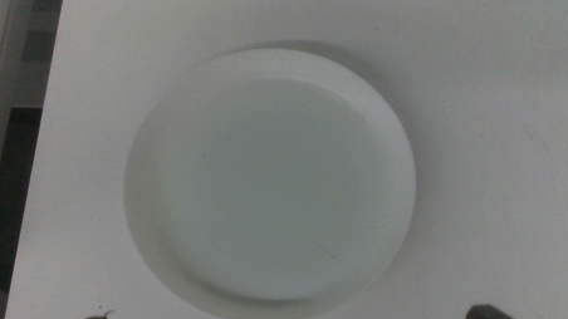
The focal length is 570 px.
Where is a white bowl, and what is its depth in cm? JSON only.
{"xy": [269, 189], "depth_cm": 36.8}
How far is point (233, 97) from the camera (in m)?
0.385
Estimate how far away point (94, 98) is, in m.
0.394
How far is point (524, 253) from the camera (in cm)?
34.9
